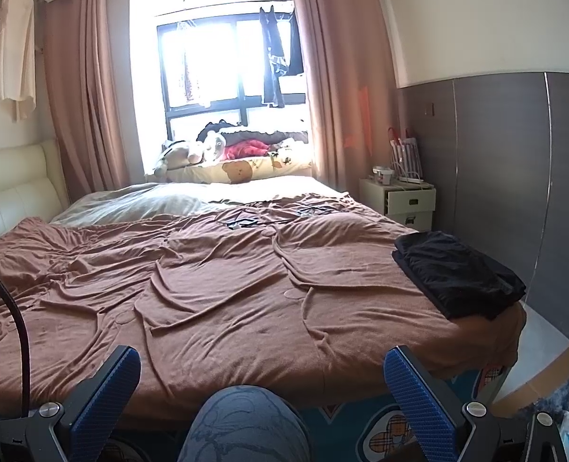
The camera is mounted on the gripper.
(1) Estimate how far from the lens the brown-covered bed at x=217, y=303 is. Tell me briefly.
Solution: About 52.3 cm.
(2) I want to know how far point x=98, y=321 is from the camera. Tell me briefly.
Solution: Looks like 47.5 cm.
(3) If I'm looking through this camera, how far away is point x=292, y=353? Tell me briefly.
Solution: Somewhere near 39.8 cm.
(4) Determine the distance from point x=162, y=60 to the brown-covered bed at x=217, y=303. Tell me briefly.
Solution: Estimated: 234.4 cm.
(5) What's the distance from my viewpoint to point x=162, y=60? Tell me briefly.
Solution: Maybe 202.2 cm.
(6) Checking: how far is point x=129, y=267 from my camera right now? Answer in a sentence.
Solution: It's about 70.6 cm away.
